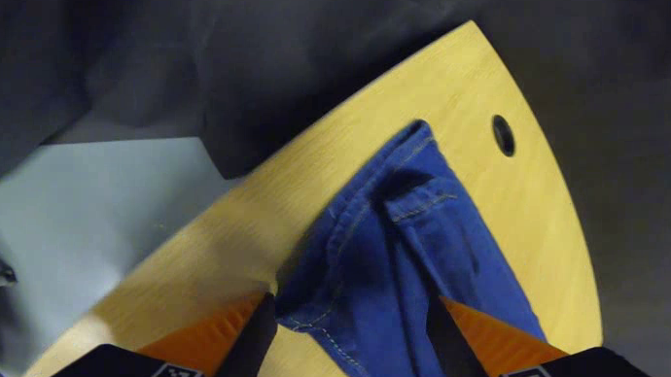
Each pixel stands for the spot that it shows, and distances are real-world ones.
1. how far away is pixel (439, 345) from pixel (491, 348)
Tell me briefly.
Just about 4.0 centimetres.
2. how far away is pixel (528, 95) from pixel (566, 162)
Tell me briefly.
Just about 16.4 centimetres.
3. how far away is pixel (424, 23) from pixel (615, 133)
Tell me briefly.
Just about 40.9 centimetres.
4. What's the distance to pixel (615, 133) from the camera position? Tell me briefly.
Roughly 34.8 centimetres from the viewpoint.
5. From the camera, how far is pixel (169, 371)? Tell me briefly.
Close to 7.1 centimetres.
